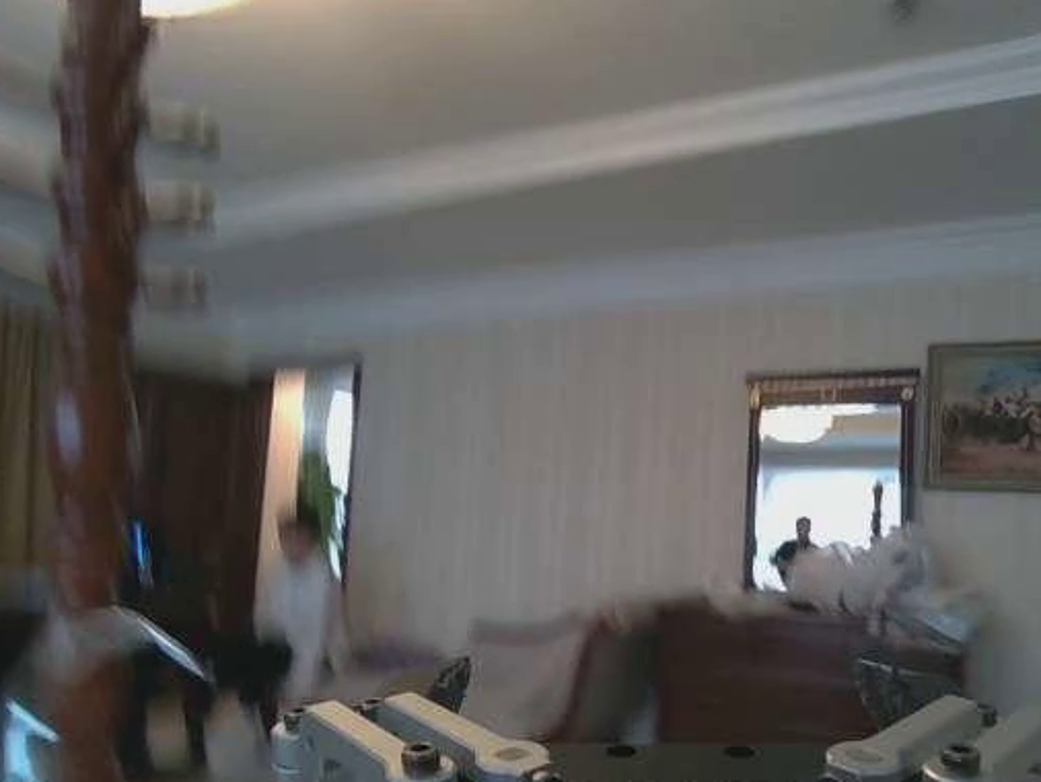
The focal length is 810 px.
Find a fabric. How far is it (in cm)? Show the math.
Position in the image: (11, 338)
Edge pixels: (14, 309), (14, 564)
Size in the image = 564 - 309 = 255 px
Physical size ≈ 141.3 cm
Distance from the camera = focal length × physical size / size in the image = 810 × 141.3 / 255 = 448.8 cm
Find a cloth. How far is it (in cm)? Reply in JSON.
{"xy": [299, 608], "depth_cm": 378.7}
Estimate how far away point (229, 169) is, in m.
3.399
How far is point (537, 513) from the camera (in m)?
4.105
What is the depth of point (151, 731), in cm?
362.6
